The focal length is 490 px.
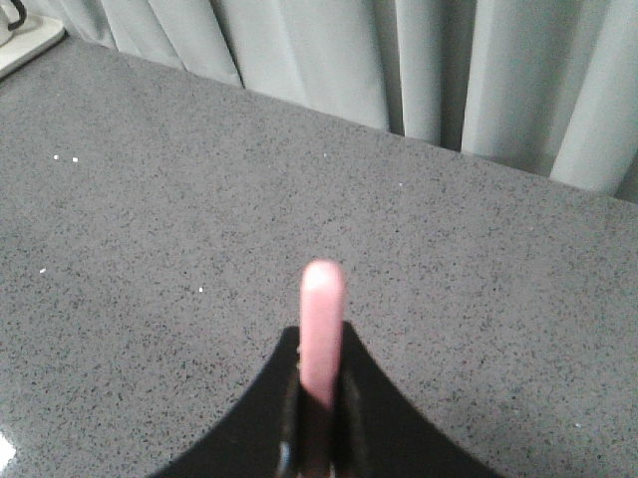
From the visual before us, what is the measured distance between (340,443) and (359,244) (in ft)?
1.083

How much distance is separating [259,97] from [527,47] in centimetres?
30.0

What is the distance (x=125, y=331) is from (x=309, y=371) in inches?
13.92

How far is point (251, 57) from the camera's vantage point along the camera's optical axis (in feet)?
1.843

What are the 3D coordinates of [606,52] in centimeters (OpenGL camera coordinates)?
(20.1, 12.1, -34.3)

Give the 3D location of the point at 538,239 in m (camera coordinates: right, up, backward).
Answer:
(0.179, -0.010, -0.398)

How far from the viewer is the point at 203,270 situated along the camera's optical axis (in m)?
0.428

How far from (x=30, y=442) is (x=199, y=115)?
367mm

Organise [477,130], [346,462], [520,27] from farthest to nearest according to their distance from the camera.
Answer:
[477,130]
[520,27]
[346,462]

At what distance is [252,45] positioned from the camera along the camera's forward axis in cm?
54.7

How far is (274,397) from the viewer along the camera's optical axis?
0.080 meters

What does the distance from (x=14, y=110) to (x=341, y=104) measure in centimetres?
43.6

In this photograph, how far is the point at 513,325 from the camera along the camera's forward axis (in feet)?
1.164

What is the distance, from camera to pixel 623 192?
422 millimetres

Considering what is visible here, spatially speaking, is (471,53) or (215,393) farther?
(471,53)

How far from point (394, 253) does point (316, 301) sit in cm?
33.5

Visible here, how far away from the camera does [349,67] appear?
472 mm

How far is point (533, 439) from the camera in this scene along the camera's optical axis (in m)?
0.306

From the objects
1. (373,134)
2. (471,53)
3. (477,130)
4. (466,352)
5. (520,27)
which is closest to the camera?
(466,352)

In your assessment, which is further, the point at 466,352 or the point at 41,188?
the point at 41,188

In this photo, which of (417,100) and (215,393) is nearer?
(215,393)

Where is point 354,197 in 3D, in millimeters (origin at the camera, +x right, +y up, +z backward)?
(36, 28, -456)

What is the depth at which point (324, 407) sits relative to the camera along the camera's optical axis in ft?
0.296
